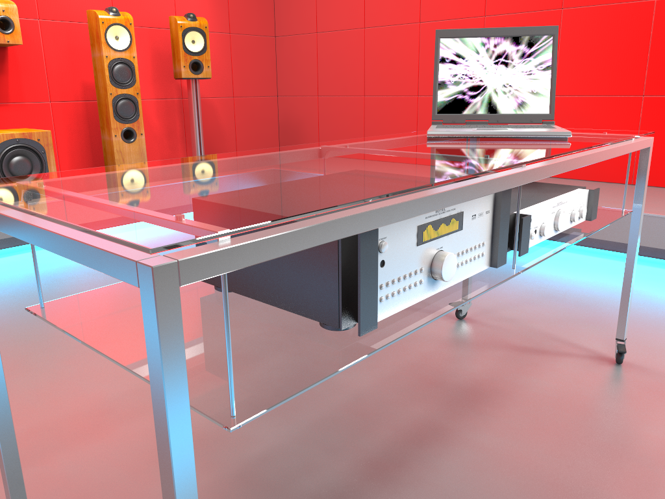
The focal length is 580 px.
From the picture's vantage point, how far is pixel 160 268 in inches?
19.1

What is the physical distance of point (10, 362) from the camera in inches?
71.2

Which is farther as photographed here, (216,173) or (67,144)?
(67,144)

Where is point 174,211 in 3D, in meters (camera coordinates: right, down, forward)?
(-0.17, -0.04, 0.62)

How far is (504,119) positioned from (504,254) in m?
0.70

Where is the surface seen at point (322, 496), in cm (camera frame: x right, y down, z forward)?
(-2, 51, 120)

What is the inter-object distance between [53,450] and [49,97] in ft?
9.88

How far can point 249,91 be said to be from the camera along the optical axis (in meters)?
4.92

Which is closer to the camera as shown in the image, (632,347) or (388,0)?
(632,347)

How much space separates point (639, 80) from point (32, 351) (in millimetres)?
3268

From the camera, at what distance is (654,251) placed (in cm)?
280

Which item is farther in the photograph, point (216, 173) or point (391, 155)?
point (391, 155)

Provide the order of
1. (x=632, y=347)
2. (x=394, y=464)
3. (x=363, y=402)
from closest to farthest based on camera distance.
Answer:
(x=394, y=464), (x=363, y=402), (x=632, y=347)

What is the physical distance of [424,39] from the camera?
4.06 metres

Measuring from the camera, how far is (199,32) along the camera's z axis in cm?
381

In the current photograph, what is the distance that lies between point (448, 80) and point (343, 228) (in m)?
1.16

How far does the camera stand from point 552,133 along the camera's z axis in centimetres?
137

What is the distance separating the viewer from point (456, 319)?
210 cm

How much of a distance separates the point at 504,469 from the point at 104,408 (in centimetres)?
102

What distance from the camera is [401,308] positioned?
857mm

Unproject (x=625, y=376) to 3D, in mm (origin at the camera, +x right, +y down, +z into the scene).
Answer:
(850, 368, 1670)

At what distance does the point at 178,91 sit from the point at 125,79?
0.91 metres

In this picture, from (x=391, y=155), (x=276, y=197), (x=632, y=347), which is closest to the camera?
(x=276, y=197)
